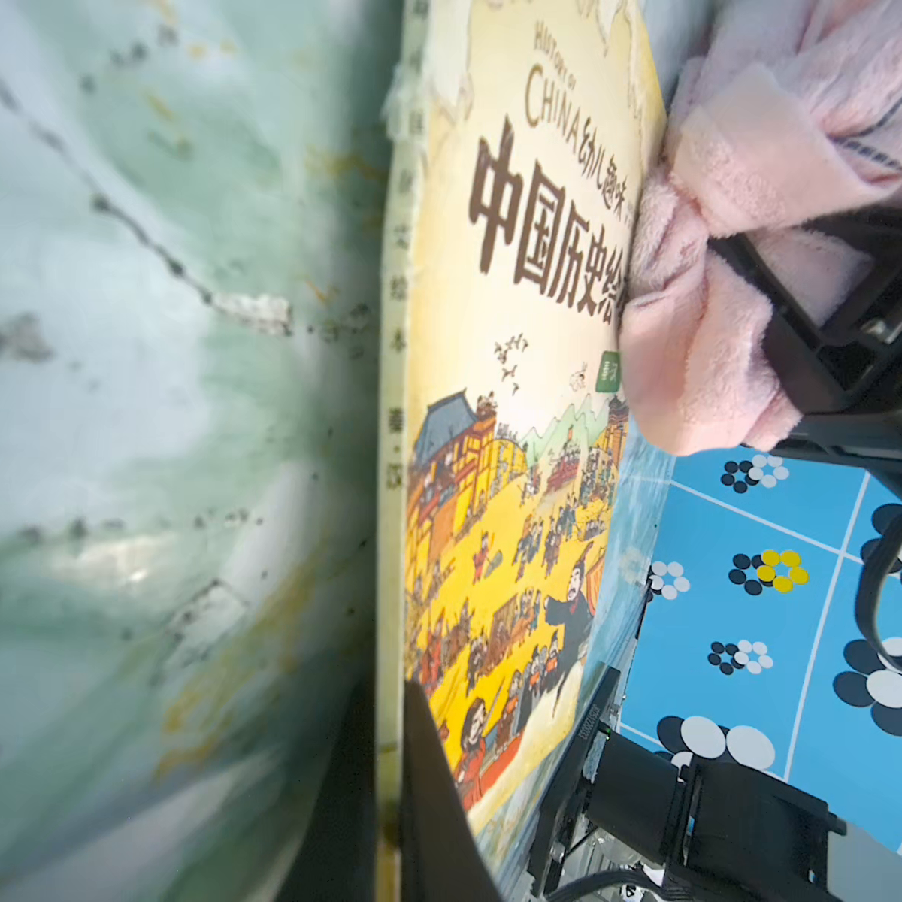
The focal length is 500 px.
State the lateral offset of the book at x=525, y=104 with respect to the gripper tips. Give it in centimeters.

right by 3

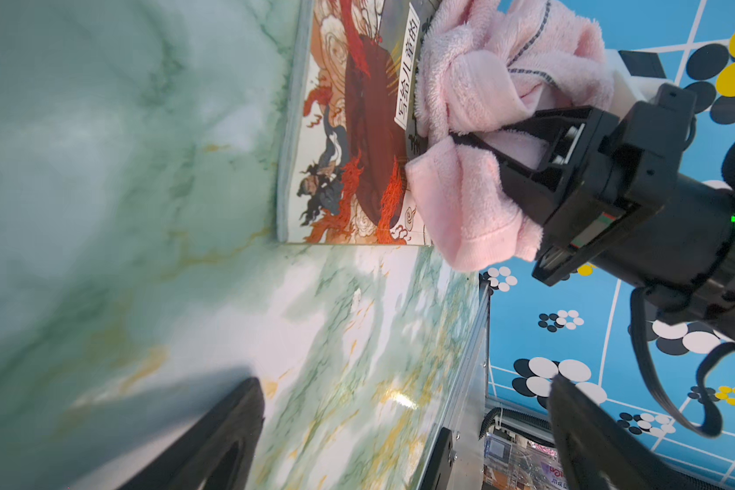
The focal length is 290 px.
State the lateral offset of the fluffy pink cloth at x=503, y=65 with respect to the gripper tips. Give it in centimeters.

right by 5

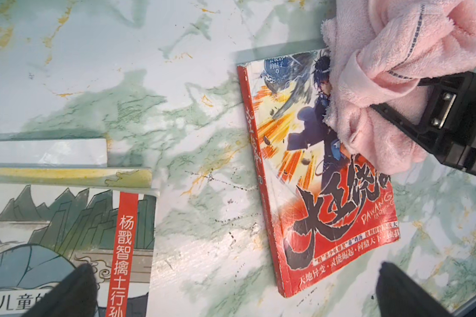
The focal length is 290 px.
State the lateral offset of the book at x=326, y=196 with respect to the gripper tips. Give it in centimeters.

right by 9

